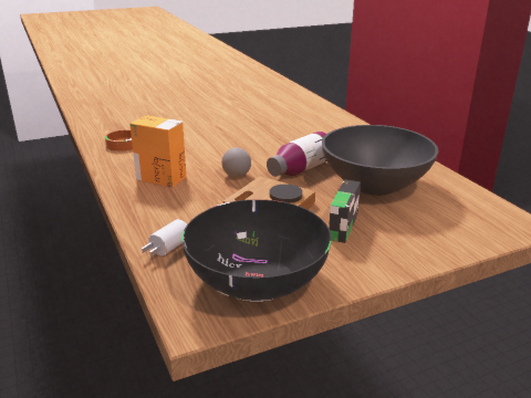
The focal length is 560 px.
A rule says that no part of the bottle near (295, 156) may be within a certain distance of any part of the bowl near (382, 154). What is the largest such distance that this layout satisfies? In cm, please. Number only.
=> 2.0
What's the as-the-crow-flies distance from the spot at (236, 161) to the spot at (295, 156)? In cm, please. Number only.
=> 8.9
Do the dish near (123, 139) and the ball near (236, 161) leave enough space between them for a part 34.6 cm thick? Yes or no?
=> no
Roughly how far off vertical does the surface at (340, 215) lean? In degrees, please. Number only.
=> 0
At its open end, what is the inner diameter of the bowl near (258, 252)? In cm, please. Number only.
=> 15.5
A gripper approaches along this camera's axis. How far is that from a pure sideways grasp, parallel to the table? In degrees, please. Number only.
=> 28
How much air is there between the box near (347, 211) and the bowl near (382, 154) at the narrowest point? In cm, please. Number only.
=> 1.7
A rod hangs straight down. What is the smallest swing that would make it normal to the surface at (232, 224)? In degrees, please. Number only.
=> 60
